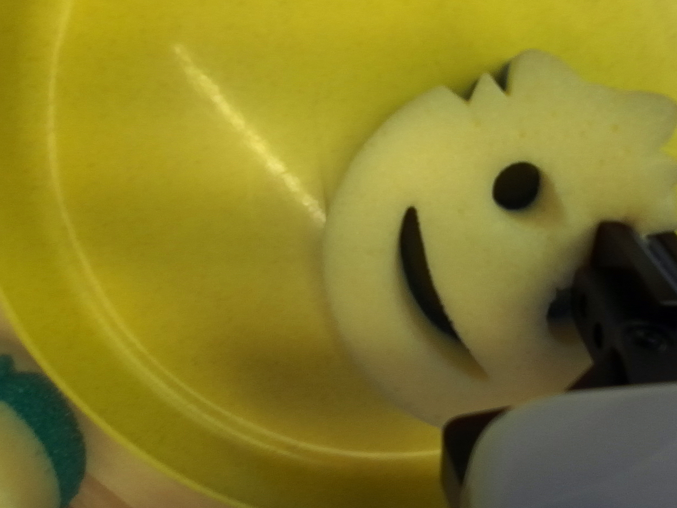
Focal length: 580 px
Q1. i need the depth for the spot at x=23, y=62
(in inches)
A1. The depth is 7.3 inches.

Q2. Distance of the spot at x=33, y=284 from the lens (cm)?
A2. That's 20.1 centimetres.

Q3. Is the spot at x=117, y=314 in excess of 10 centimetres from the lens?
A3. yes

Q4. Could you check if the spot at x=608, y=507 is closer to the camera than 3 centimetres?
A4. no

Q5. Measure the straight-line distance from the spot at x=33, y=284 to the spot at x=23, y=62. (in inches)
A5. About 2.7 inches, straight-line.

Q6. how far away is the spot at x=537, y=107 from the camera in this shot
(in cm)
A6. Estimated at 14.9 centimetres.

